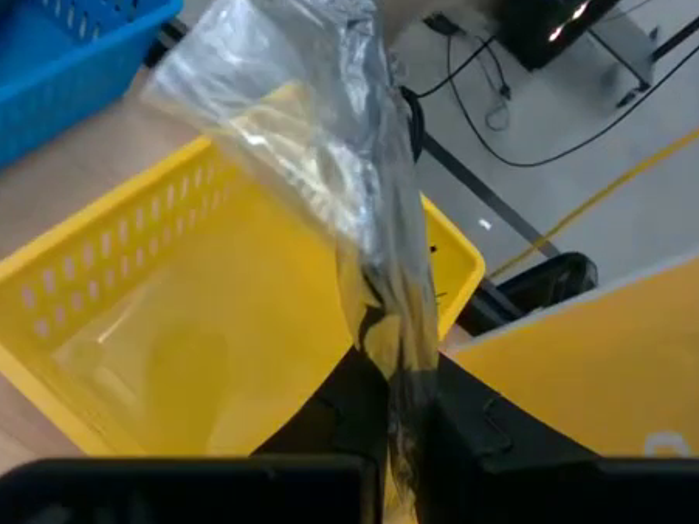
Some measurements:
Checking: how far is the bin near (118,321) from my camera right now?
Depth: 191 millimeters.
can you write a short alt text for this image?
a robot-style gripper holding a shiny clear plastic package above a yellow basket.
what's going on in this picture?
a dark gripper is holding a crinkly clear plastic bag or wrapper over a yellow plastic basket, with part of a blue basket beside it and cables on the floor behind.
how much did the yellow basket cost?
there's no way to tell its price from the photo.
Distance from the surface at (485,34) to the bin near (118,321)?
Around 2234 millimeters, point to point.
